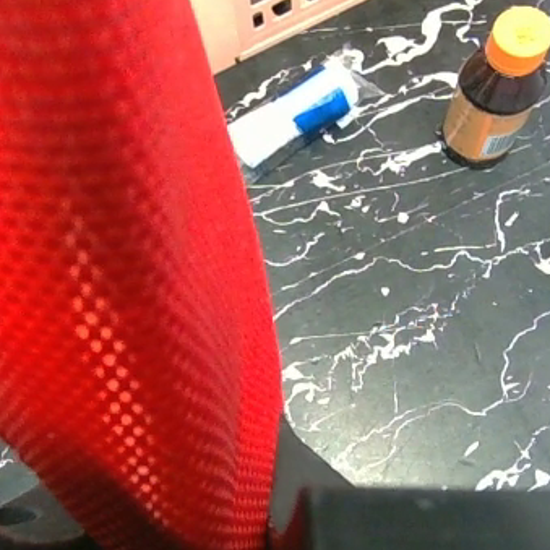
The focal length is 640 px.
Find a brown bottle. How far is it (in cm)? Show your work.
Position in the image: (502, 81)
Edge pixels: (463, 65), (531, 106)
Apparent size = sqrt((531 - 463)^2 + (106 - 65)^2) = 79 px
True size ≈ 4.2 cm
Distance = focal length * true size / apparent size = 640 * 4.2 / 79 = 34.0 cm
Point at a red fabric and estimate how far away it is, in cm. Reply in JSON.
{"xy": [33, 187], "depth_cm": 4.8}
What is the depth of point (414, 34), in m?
0.424
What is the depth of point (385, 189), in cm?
39.9
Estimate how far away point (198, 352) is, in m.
0.063
